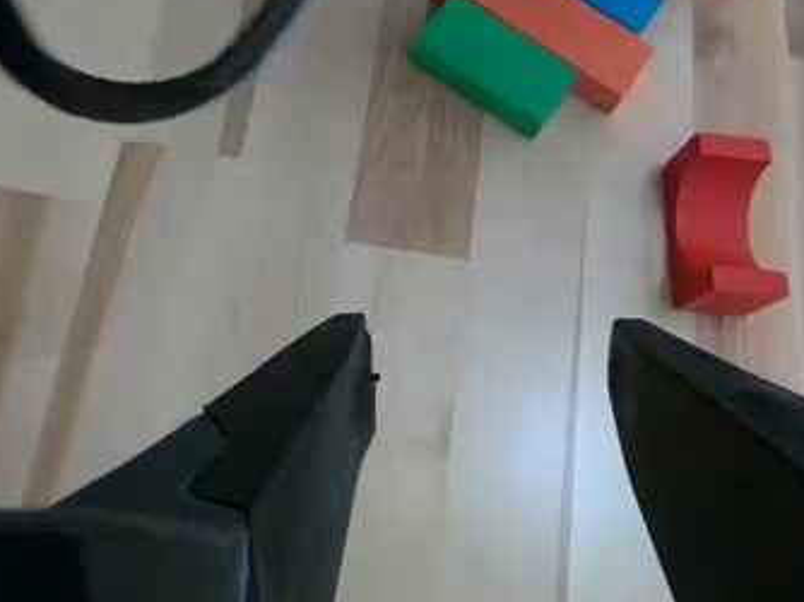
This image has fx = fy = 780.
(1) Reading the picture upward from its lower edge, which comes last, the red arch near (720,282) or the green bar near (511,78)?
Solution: The green bar.
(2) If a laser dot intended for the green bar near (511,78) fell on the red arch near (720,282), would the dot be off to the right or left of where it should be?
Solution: Right.
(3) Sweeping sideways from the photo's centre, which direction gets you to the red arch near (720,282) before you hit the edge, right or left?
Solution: Right.
